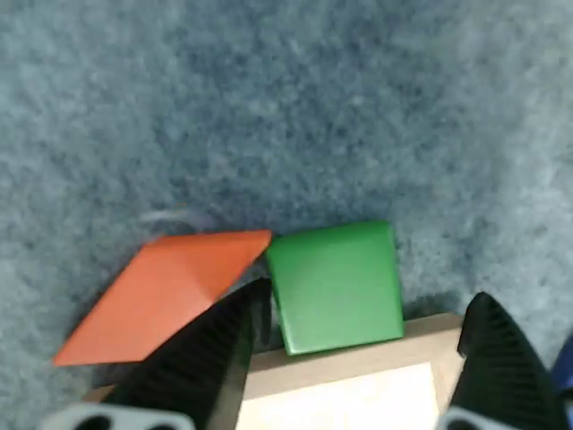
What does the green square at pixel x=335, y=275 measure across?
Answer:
roughly 3.5 cm
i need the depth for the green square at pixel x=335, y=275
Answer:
I'd estimate 11.3 cm.
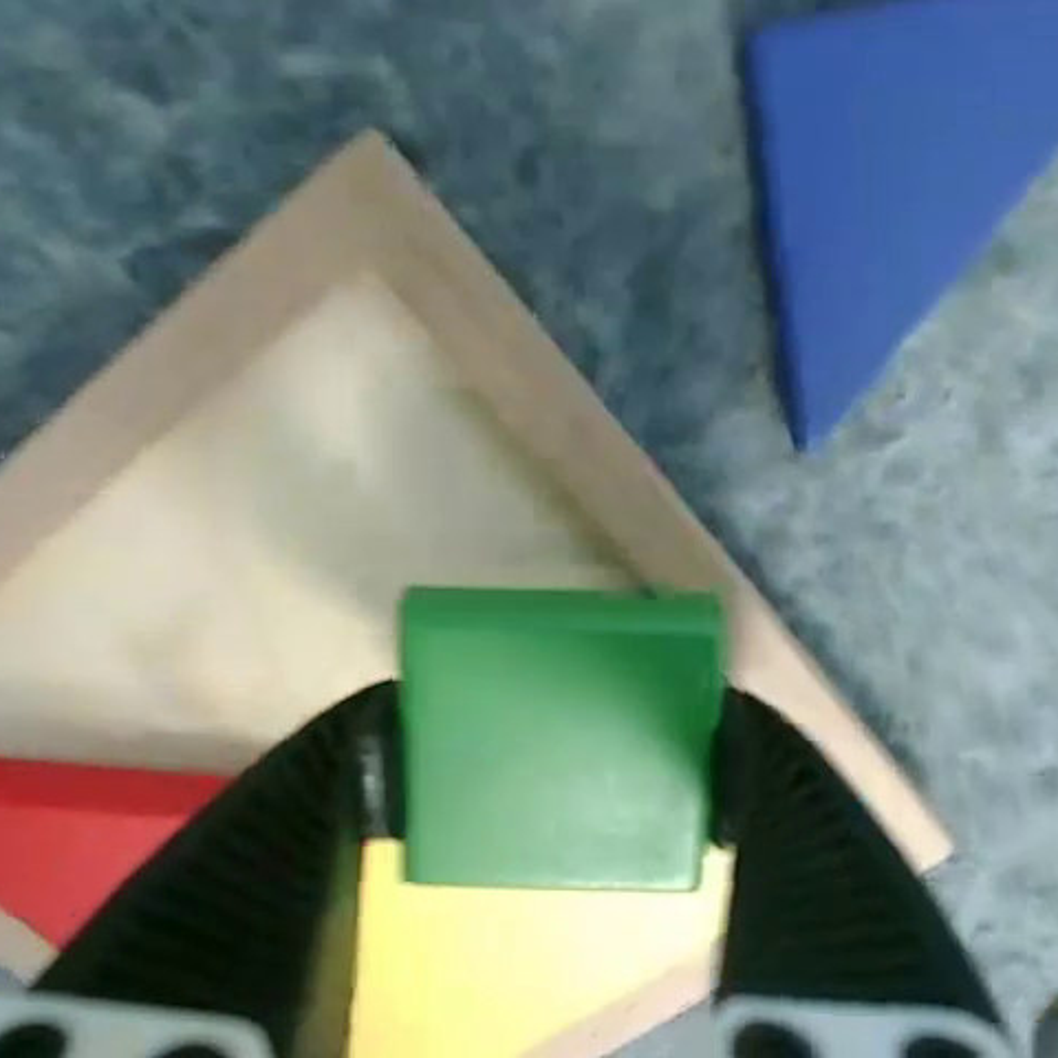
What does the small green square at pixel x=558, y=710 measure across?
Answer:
roughly 3.5 cm
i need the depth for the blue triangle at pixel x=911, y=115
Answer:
I'd estimate 10.5 cm.
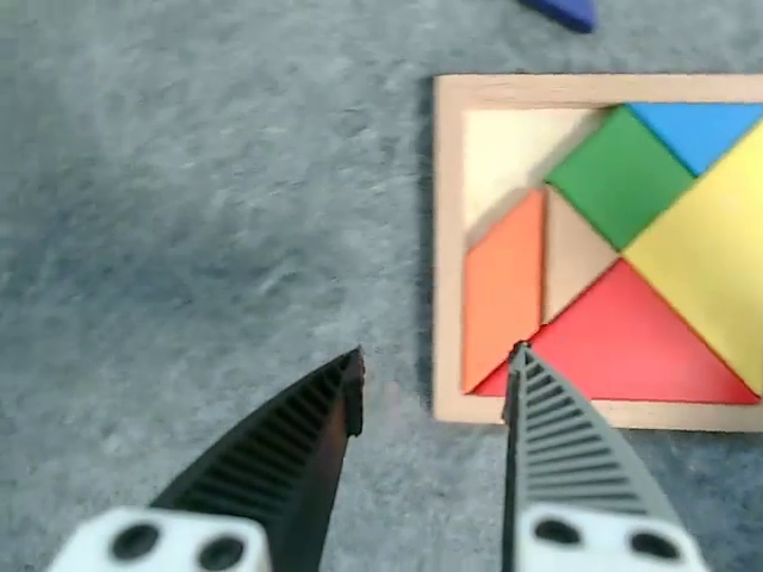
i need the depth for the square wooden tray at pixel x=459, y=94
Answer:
I'd estimate 18.6 cm.
